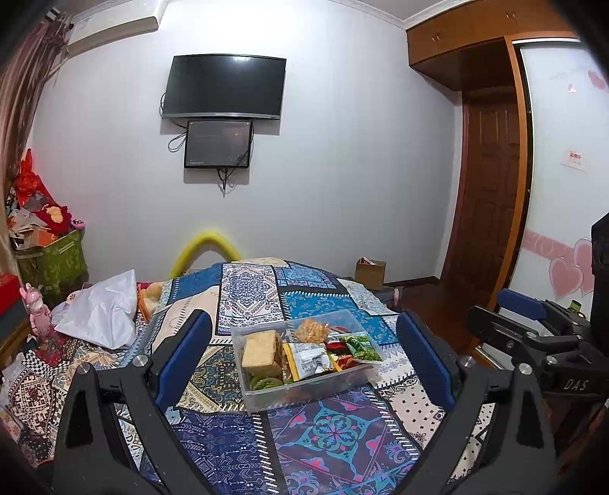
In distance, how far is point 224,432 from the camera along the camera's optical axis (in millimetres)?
261

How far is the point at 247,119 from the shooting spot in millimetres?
1224

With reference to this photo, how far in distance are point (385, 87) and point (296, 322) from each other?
1.808m

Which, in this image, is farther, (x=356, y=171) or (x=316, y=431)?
(x=356, y=171)

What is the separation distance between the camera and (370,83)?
139.8cm

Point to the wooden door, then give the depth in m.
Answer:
(487,213), 1.536 m

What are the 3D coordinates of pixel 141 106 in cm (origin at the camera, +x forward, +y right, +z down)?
(100.7, -102.8, -87.7)

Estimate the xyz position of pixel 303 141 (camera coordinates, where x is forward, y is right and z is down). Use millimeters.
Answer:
(1412, -7, -675)

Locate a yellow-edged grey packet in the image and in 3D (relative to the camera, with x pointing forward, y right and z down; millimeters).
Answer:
[308, 360], at (338, 6, 180)

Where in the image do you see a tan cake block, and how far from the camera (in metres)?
[263,348], 0.355 metres

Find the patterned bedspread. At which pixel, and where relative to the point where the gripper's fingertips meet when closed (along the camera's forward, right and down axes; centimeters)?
(335, 438), offset (13.1, 4.6, 25.4)

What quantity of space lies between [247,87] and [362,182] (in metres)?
1.027

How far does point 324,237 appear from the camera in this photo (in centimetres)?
167.0

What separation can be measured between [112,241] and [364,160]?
1.872 metres

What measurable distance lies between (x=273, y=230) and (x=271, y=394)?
4.233 feet

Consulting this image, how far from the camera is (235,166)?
127.4cm

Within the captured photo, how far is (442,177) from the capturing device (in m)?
1.859

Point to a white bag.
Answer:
(103, 308)

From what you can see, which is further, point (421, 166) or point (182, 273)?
point (421, 166)

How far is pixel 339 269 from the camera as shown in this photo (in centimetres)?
179.8

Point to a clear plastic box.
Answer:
(305,396)

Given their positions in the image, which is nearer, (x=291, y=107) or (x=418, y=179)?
(x=291, y=107)

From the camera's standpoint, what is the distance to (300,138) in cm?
140.2
